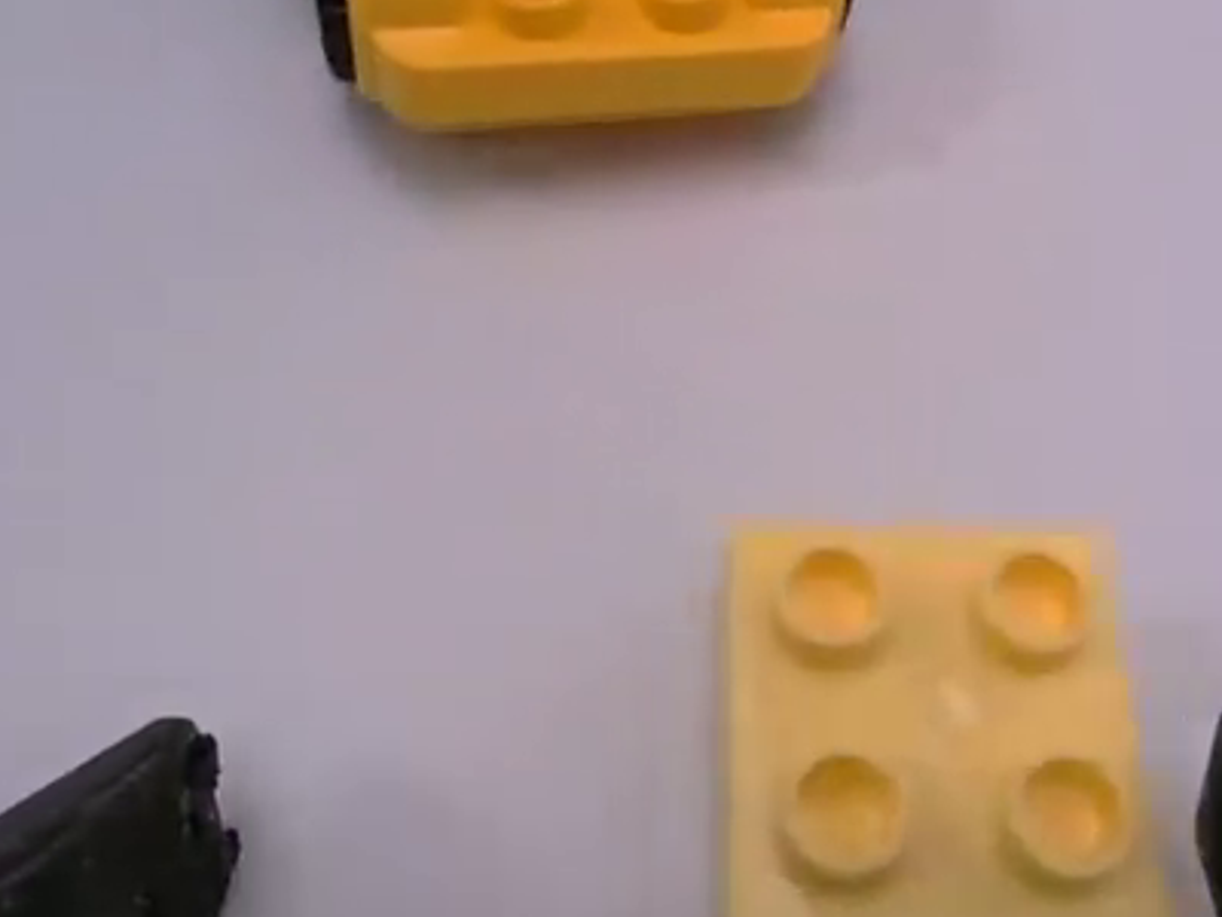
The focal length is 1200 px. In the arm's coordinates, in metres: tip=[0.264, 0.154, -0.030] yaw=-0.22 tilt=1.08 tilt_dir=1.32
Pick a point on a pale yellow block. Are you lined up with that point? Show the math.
Pale yellow block: pixel (960, 793)
Where the gripper would land if lowered straight down: (712, 783)
Gap right in the image ≈ 0.018 m
Gap up in the image ≈ -0.002 m
Image right, in the arm's axes = (cos(yaw), sin(yaw)) = (cos(-0.22), sin(-0.22)) = (0.976, -0.218)
Image up, in the arm's axes = (-sin(yaw), cos(yaw)) = (0.218, 0.976)
Move = gap right × image right + gap up × image up = 0.018 × (0.976, -0.218) + (-0.002) × (0.218, 0.976) = (0.017, -0.006) m
Target = tip + move = (0.264, 0.154) + (0.017, -0.006) = (0.281, 0.148) m
Distance to move = √(0.017² + (-0.006)²) = 0.018 m
Lined up (within 0.02 m)? 0.018 < 0.02, so yes
